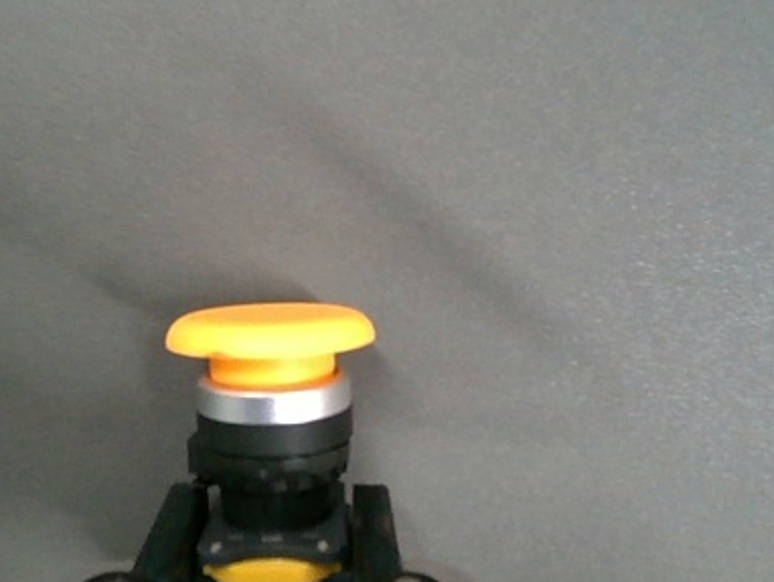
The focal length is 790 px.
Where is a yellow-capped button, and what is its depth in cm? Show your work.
Position in the image: (270, 343)
Opposite edges: (167, 345), (363, 345)
Span in pixels = 363 − 167 = 196 px
Physical span ≈ 3.7 cm
Depth = focal length × physical span / span in pixels = 790 × 3.7 / 196 = 14.9 cm
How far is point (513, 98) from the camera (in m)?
0.17
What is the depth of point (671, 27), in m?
0.17
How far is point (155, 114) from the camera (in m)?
0.17
